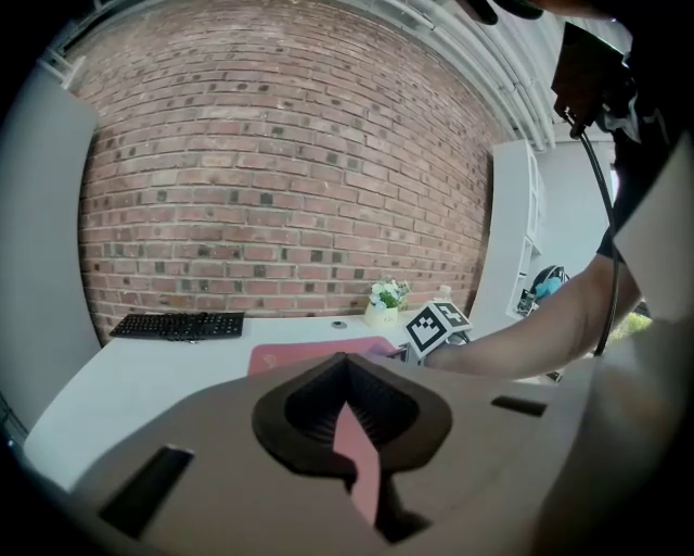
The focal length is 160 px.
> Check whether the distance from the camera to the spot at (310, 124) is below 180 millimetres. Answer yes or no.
No
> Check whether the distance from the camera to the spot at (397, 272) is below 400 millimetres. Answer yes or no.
No
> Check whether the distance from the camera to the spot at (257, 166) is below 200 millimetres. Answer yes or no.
No
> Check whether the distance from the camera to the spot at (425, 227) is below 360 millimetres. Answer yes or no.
No
